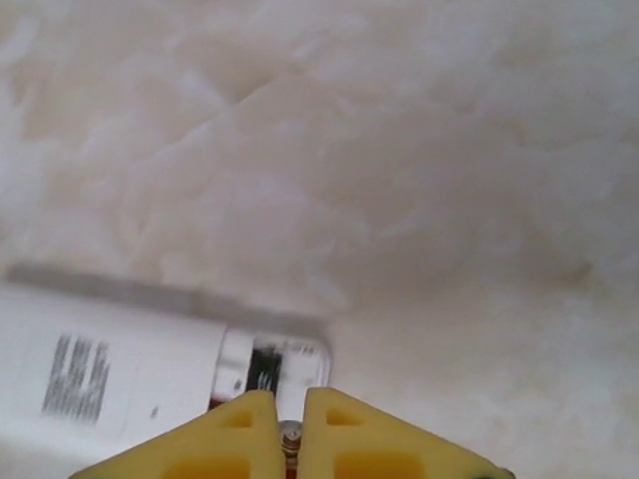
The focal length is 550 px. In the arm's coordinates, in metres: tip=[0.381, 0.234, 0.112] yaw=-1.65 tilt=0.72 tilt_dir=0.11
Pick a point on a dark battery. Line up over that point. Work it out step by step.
Dark battery: at (264, 369)
Where the gripper would land: (330, 387)
Error right in the image ≈ -0.021 m
Error up in the image ≈ 0.007 m
Image right, in the arm's axes = (cos(yaw), sin(yaw)) = (cos(-1.65), sin(-1.65)) = (-0.079, -0.997)
Image up, in the arm's axes = (-sin(yaw), cos(yaw)) = (0.997, -0.079)
Move = error right × image right + error up × image up = -0.021 × (-0.079, -0.997) + 0.007 × (0.997, -0.079) = (0.009, 0.020) m
Target = tip + move = (0.381, 0.234) + (0.009, 0.020) = (0.390, 0.254) m
Length of the move = √(0.009² + 0.020²) = 0.022 m
Lined up before the move (within 0.02 m)? 0.022 ≥ 0.02, so no
